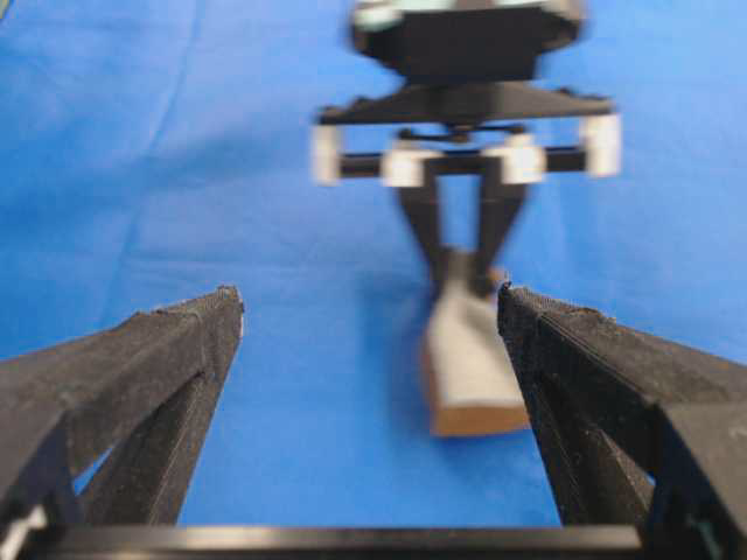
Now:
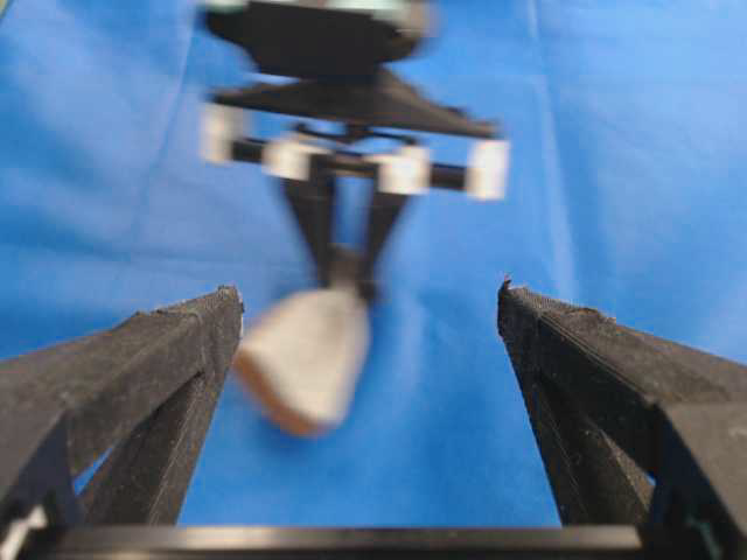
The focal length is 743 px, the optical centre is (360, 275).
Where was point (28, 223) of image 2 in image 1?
[28, 225]
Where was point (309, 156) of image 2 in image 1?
moved
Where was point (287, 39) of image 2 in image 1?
moved
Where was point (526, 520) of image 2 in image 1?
[525, 521]
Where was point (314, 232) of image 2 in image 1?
moved
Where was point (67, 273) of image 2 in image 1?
[66, 275]
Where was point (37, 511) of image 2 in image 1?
on the gripper
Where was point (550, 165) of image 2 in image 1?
hidden
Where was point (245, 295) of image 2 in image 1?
[244, 297]
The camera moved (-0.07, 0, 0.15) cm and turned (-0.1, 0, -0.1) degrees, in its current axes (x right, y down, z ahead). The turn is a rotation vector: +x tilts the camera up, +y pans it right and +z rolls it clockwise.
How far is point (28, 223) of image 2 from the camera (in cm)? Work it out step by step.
In image 1: (28, 225)
Lens distortion: small
With the camera's turn undone = (28, 225) rotated by (0.1, 0, 0.1) degrees = (28, 223)
Disparity in x = 28 - 28 = 0 px, too small to triangulate
Depth by eye ~ 45.0 cm
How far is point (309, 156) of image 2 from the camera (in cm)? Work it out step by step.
In image 1: it moved, so can't triangulate
Depth by eye ~ 33.0 cm
